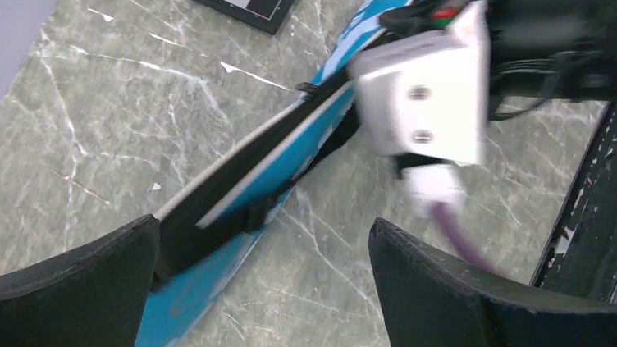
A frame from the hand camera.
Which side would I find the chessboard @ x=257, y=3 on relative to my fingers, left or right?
left
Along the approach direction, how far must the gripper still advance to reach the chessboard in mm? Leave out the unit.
370
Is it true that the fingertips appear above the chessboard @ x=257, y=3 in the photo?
no
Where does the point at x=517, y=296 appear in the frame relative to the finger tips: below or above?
below
